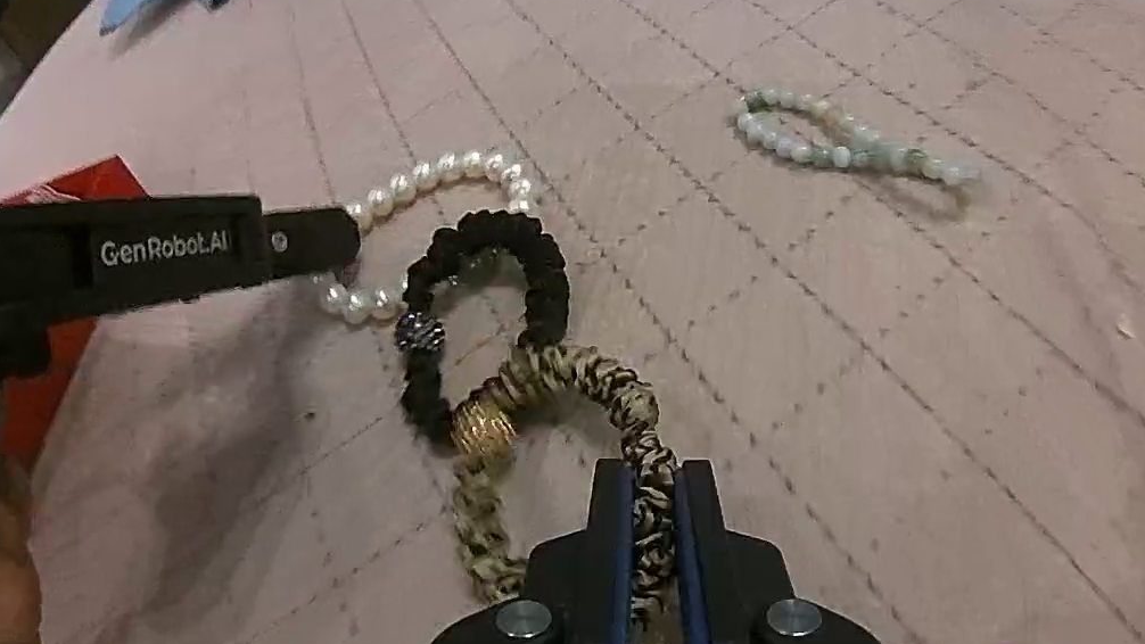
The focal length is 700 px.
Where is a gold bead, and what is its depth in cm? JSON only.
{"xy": [479, 423], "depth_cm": 15.2}
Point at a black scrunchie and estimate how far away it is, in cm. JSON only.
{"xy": [511, 233], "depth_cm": 17.9}
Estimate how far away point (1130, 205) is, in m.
0.152
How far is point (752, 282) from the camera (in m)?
0.170
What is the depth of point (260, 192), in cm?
24.8
